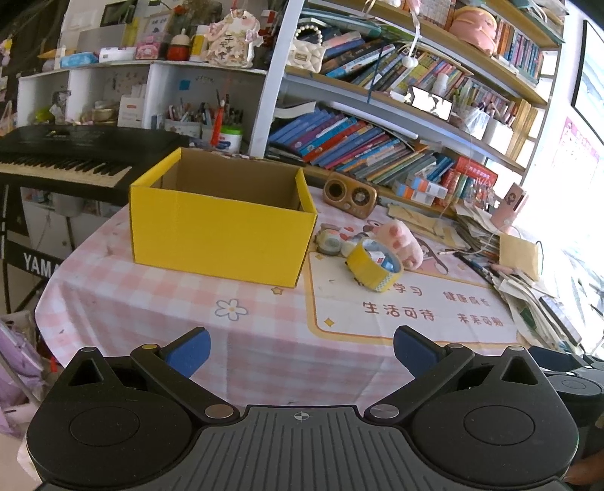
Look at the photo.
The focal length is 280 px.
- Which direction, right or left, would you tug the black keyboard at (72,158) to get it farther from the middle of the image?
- left
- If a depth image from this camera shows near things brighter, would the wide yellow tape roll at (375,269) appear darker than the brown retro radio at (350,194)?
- no
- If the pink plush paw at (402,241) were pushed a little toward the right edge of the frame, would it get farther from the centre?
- yes
